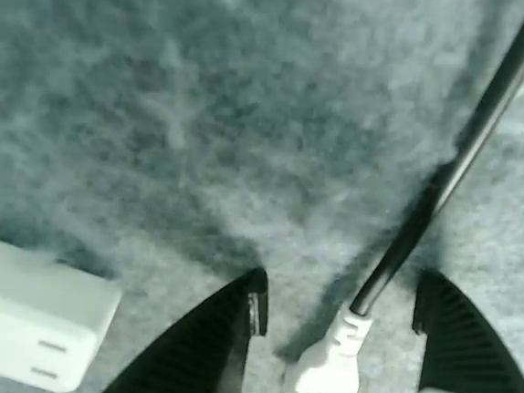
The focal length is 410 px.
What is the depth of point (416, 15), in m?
0.080
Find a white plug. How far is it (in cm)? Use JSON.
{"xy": [321, 380], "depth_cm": 12.7}
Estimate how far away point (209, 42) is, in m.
0.084
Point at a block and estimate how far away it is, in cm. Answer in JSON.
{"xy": [51, 325], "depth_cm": 10.5}
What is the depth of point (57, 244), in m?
0.112
